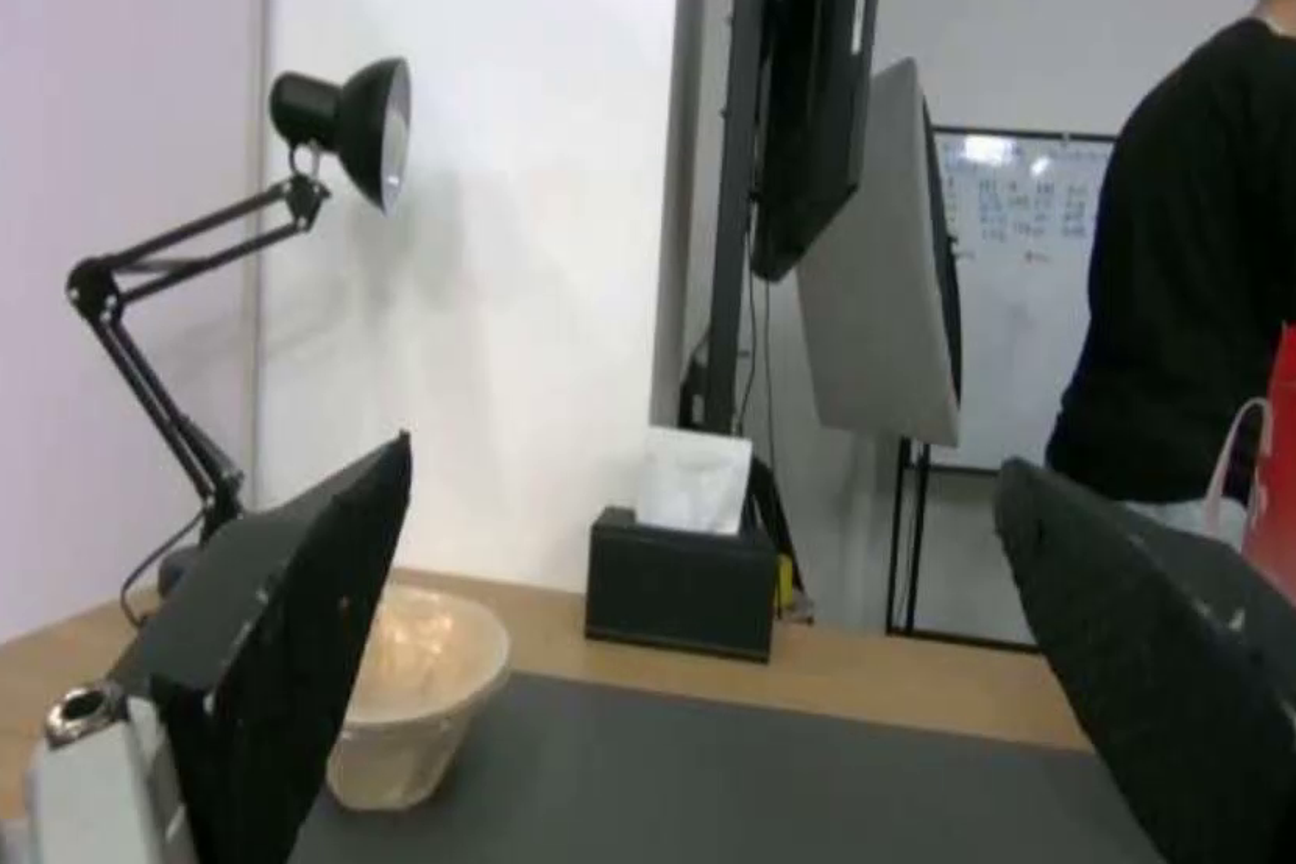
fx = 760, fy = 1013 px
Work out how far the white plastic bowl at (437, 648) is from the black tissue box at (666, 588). 276 mm
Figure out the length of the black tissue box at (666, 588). 193 mm
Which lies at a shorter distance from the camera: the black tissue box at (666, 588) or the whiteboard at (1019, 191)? the black tissue box
